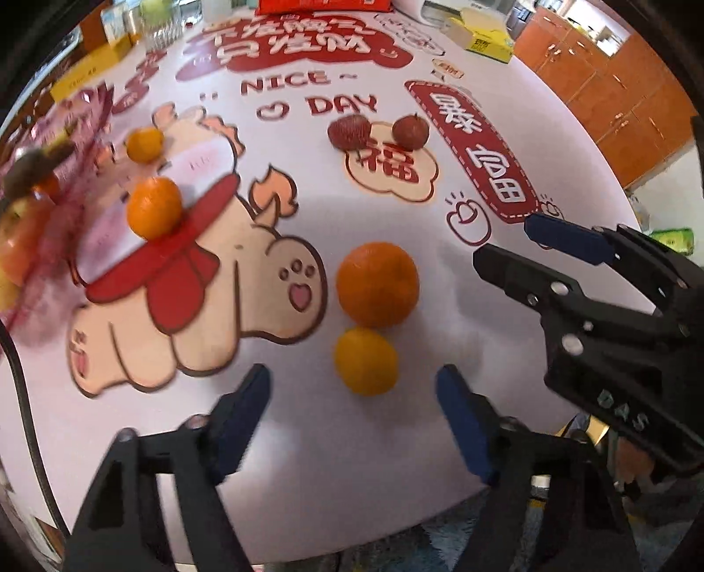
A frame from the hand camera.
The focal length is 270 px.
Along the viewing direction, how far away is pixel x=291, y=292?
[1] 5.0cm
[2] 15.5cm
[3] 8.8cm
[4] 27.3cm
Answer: 2
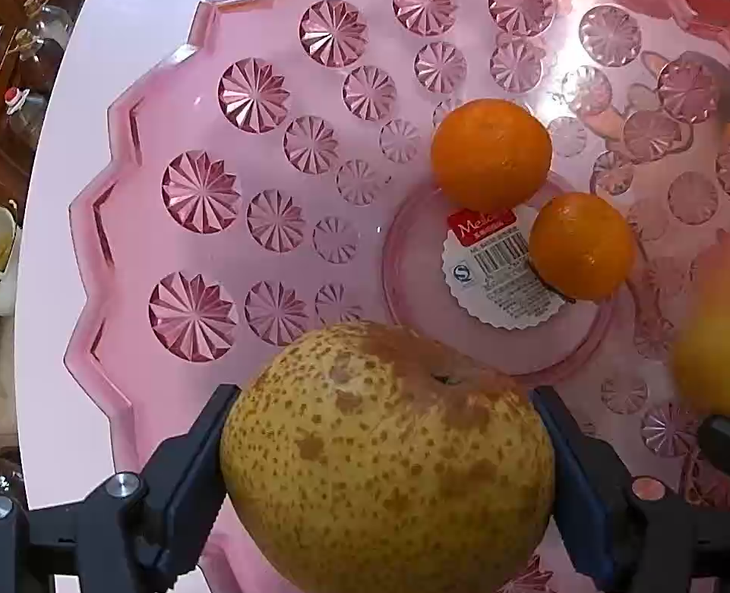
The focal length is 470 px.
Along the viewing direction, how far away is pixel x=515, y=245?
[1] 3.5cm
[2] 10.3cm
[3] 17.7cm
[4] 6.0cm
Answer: 3
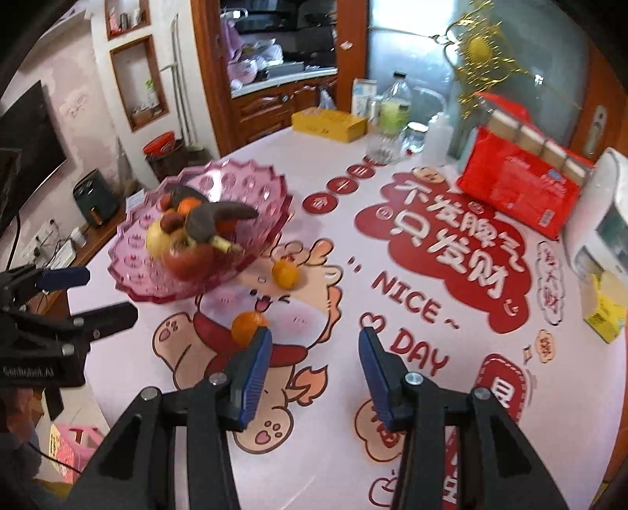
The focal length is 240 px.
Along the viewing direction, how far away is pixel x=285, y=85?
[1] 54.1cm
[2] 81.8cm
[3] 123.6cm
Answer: 3
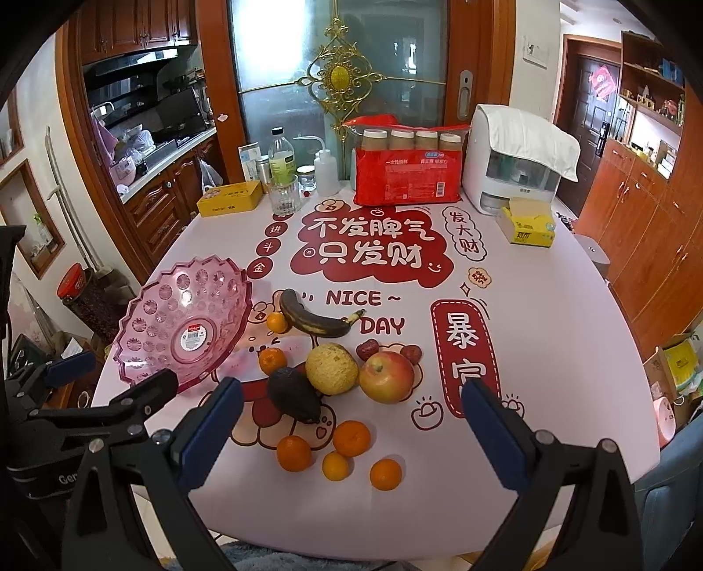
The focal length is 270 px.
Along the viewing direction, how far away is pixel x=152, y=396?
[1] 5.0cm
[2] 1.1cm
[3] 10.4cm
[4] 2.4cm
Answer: 3
